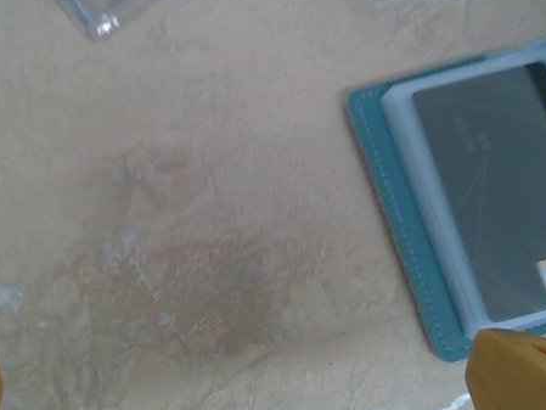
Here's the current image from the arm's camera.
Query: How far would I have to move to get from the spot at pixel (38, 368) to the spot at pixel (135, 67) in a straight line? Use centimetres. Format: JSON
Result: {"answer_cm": 12.2}
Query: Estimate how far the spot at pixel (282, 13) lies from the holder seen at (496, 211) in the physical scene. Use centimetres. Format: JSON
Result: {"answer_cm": 11.3}
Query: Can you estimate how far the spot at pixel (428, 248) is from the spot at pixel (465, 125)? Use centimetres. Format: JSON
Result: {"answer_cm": 4.7}
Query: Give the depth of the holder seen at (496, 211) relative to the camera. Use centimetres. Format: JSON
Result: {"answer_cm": 17.4}
